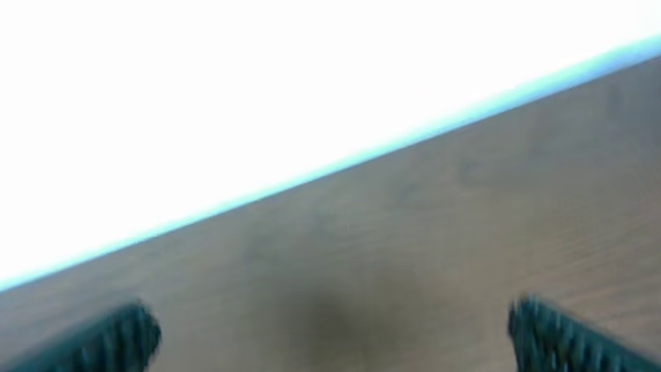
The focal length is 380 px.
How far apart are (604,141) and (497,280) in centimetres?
25.0

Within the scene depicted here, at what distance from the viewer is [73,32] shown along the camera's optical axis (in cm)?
36.6

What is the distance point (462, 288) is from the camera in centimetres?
37.0

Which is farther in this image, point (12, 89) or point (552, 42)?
point (552, 42)

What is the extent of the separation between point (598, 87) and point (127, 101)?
2.055 ft

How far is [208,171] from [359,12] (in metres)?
0.288

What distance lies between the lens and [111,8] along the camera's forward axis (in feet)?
1.189

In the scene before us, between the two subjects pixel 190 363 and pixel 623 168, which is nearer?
pixel 190 363

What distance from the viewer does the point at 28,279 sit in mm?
480

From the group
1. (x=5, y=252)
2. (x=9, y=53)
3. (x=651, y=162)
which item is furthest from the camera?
(x=5, y=252)

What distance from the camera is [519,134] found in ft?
1.629

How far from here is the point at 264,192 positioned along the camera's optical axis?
511 mm

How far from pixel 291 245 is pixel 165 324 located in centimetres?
15.8

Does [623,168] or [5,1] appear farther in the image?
[623,168]

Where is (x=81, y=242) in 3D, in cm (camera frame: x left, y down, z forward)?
(34.2, 7.7, 51.2)

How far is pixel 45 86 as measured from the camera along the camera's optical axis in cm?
39.0

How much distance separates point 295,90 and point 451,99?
0.240m

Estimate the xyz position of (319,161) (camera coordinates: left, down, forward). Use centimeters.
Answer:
(1.6, -3.5, 53.4)

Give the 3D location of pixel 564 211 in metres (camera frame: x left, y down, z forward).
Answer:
(-0.256, 0.028, 0.406)

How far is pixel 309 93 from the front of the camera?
1.596 feet

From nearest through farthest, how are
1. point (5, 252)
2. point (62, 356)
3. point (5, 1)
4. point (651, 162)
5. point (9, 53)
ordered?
point (62, 356) → point (5, 1) → point (9, 53) → point (651, 162) → point (5, 252)

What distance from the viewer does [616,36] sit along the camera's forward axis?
0.571m

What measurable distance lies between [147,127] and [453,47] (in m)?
0.407
